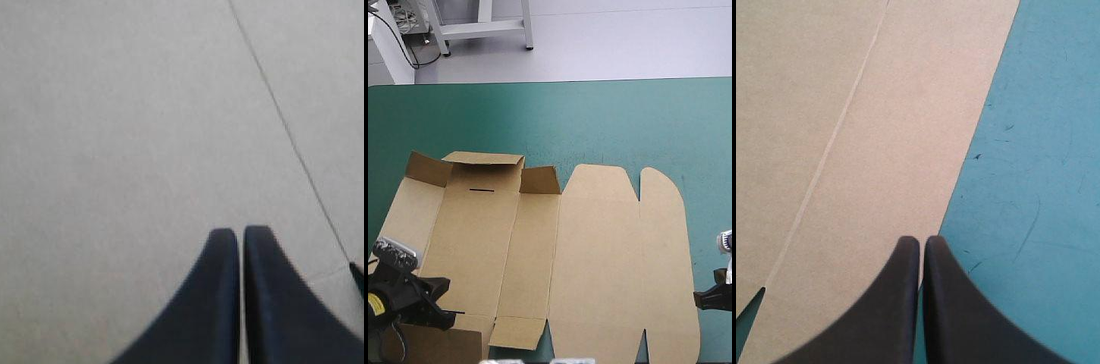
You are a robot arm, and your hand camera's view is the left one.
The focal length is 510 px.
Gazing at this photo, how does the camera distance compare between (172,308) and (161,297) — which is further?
(161,297)

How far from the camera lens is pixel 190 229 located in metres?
0.225

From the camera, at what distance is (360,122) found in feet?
0.783

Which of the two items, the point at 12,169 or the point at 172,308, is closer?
the point at 172,308

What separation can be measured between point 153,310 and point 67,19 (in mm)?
137

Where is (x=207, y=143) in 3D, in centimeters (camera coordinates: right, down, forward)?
(1.1, -1.8, 23.3)

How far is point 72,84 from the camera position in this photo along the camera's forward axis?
0.775 ft

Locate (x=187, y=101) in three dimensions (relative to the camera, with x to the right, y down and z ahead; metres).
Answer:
(0.002, -0.037, 0.237)

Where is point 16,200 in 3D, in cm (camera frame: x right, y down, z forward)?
(-6.8, 0.7, 22.5)

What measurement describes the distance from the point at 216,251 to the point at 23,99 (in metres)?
0.158

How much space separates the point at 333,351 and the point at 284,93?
0.184 meters

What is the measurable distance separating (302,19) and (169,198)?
0.113 meters

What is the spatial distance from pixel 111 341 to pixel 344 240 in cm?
10.6

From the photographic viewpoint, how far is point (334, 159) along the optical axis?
234mm

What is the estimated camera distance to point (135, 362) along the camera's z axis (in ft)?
0.236

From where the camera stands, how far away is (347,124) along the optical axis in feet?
0.781

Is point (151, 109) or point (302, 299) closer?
point (302, 299)

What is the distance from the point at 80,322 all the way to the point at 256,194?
88 mm

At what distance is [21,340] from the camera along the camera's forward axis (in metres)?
0.214

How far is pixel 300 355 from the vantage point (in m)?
0.069

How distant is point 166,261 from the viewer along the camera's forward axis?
0.222 meters
